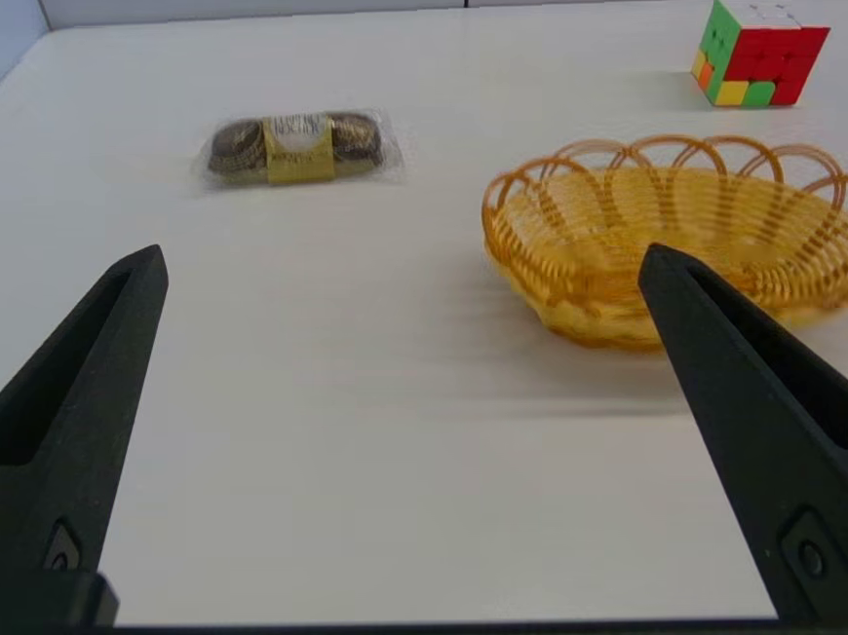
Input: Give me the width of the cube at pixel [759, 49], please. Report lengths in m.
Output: That'd be about 0.073 m.
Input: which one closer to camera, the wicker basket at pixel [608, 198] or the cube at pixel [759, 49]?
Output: The wicker basket, I think.
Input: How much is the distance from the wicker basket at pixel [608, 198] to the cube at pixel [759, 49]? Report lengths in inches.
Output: Approximately 7.8 in.
